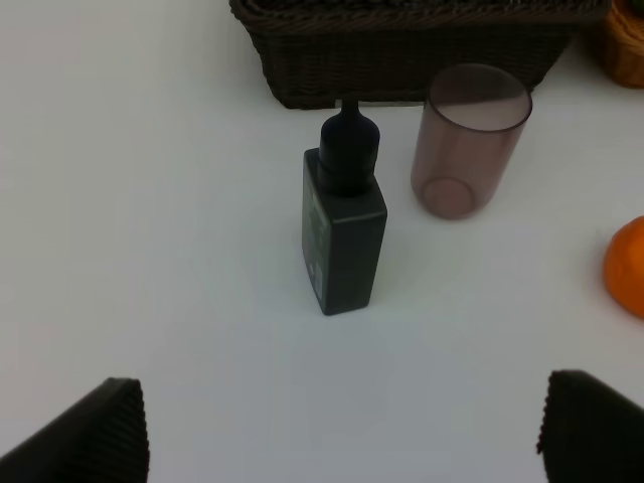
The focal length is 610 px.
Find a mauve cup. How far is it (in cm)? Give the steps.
Position in the image: (467, 141)
Edge pixels: (428, 213), (495, 67)
Span in the image = √((495 - 428)² + (213 - 67)²) = 161 px
True span ≈ 11.3 cm
Distance = focal length · true span / span in the image = 610 · 11.3 / 161 = 42.8 cm
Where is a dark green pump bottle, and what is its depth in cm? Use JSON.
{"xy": [343, 236], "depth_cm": 34.2}
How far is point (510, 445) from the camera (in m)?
0.366
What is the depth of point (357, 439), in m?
0.363
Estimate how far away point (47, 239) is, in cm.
43.8
